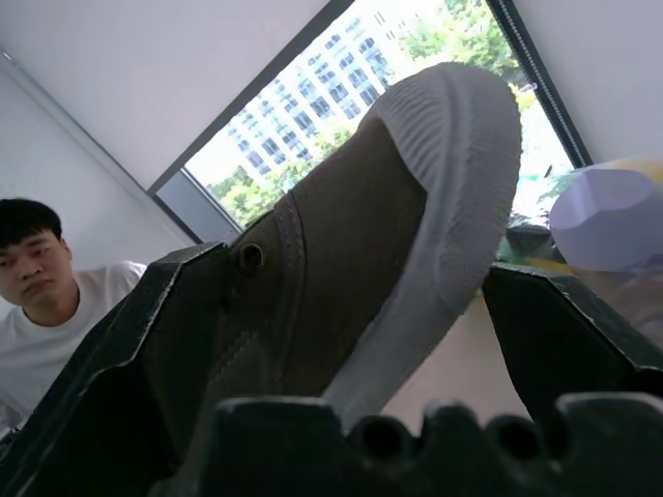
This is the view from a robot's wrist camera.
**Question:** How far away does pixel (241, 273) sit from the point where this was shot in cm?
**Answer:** 9.9 cm.

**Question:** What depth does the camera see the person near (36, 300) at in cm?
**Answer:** 85.5 cm.

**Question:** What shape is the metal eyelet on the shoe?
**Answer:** The eyelet is a round ring.

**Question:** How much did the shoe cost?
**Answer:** I can't tell the shoe's price from this photo.

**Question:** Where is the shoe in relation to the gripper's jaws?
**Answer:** The shoe is between the gripper's two dark jaws.

